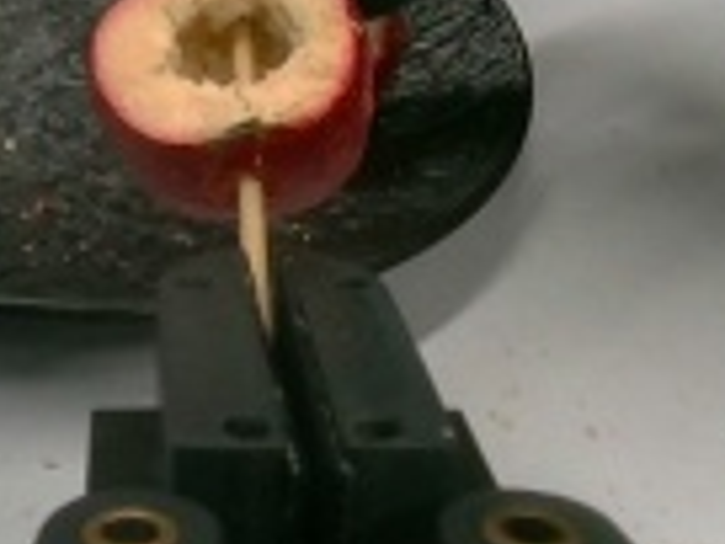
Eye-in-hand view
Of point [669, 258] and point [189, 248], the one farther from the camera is point [669, 258].
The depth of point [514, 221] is 10 inches.
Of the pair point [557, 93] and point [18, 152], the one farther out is point [557, 93].
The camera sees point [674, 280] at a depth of 10 inches.
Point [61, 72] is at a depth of 10 inches.
